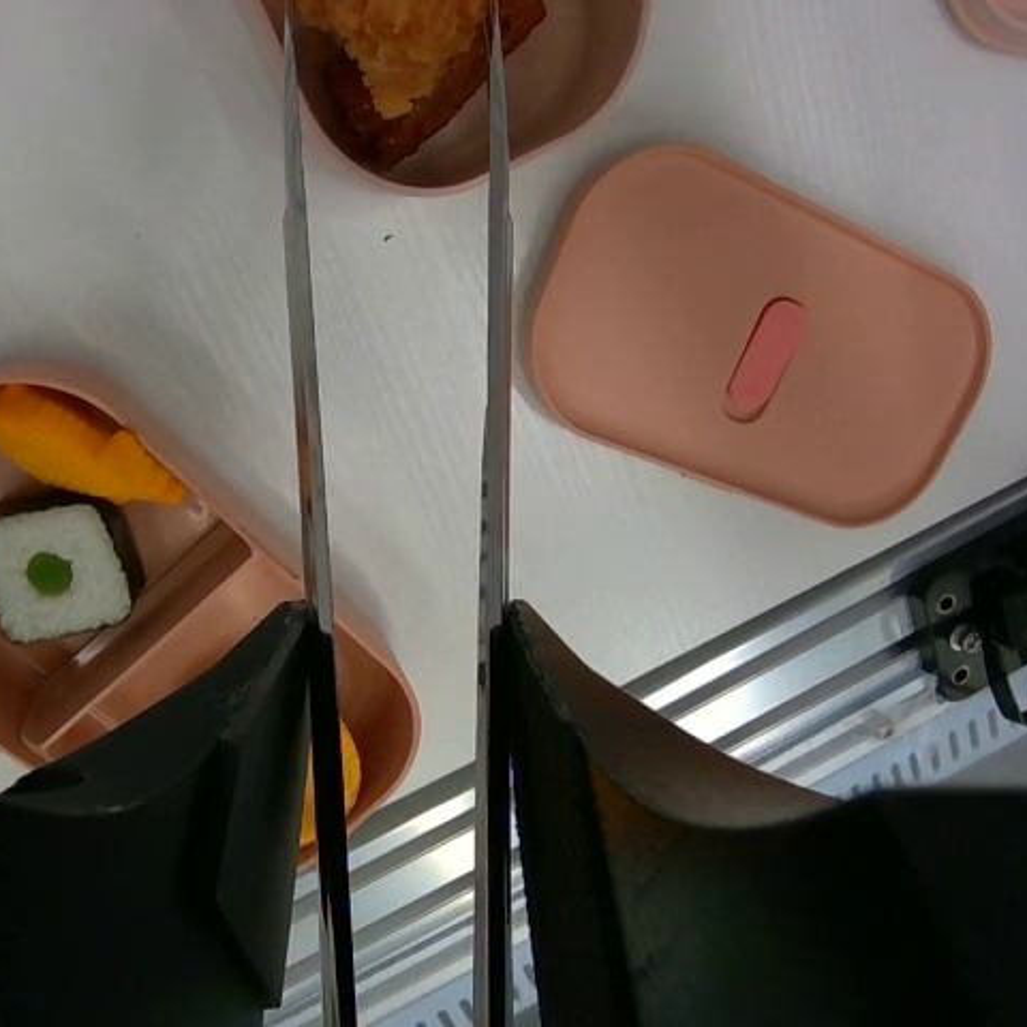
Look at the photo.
Is the lid at (726,332) small enough across to fit a 0.13 m opening? Reply YES or NO.
YES
